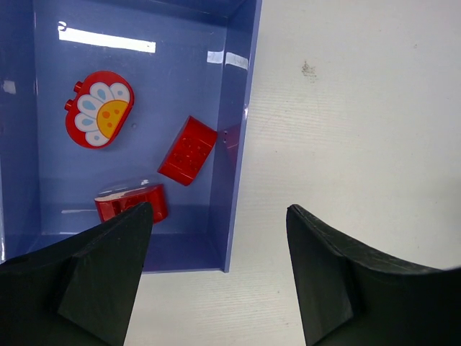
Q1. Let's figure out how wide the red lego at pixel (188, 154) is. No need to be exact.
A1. The red lego at pixel (188, 154): about 3 centimeters.

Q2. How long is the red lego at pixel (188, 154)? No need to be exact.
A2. 6 centimeters or so.

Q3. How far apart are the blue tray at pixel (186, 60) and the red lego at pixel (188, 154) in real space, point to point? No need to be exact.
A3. That's roughly 9 centimeters.

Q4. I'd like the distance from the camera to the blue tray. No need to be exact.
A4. It's roughly 26 centimeters from the lens.

